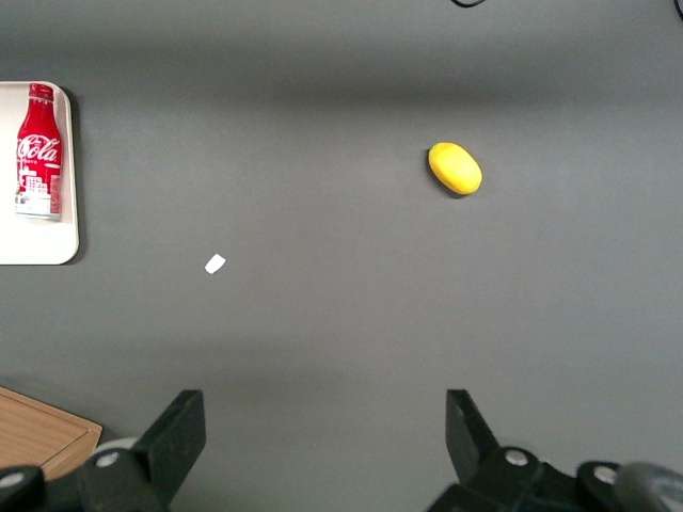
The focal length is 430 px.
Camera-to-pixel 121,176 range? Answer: Approx. 58.1 cm
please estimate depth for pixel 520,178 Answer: Approx. 58.4 cm
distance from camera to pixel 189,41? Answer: Approx. 56.1 cm
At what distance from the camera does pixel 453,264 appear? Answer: Approx. 59.5 cm
